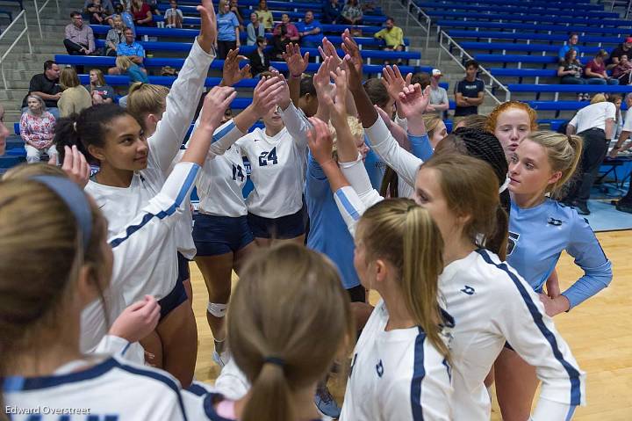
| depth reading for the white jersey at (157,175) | 2.21 meters |
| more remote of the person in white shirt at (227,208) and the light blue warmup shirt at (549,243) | the person in white shirt |
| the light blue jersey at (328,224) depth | 2.48 meters |
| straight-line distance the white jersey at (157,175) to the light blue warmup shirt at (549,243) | 1.45 meters |
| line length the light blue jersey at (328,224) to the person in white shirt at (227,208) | 0.59 meters |
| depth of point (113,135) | 2.04 meters |
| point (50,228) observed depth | 1.21 meters |
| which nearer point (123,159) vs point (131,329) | point (131,329) |
